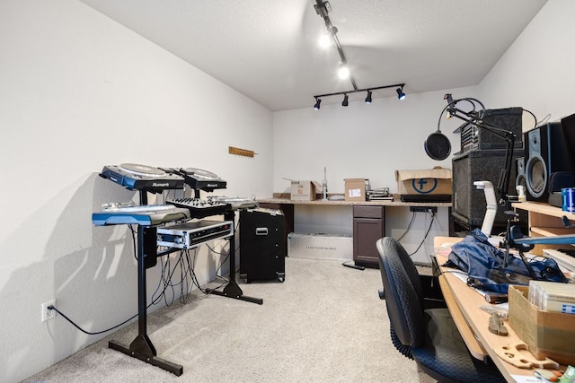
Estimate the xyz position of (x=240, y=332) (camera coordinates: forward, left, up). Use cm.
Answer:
(209, 37, -110)

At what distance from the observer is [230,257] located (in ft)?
9.05

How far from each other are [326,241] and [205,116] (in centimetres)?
239

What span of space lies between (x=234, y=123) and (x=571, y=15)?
3.22 metres

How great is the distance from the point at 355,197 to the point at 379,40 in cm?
195

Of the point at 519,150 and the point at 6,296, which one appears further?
the point at 519,150

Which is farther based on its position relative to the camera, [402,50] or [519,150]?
[402,50]

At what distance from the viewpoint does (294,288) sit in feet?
9.60

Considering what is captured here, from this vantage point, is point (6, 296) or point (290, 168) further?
point (290, 168)

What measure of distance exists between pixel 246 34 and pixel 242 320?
2463mm

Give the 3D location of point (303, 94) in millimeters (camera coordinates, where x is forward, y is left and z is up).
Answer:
(3895, -230, 1419)

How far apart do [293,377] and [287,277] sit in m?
1.65

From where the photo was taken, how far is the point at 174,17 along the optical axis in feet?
6.82

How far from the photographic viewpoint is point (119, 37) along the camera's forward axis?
217 centimetres

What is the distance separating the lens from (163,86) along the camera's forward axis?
2.58 metres

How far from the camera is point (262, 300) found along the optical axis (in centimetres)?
260

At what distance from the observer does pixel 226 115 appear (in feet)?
11.5

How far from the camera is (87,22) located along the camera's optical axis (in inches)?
76.5

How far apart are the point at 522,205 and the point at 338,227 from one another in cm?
287

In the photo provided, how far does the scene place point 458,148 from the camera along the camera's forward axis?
379cm

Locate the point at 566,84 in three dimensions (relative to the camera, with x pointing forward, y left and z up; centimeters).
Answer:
(177, -186, 71)

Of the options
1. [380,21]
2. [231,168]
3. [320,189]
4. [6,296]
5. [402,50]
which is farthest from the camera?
[320,189]

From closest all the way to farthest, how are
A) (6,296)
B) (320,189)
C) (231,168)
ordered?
(6,296)
(231,168)
(320,189)
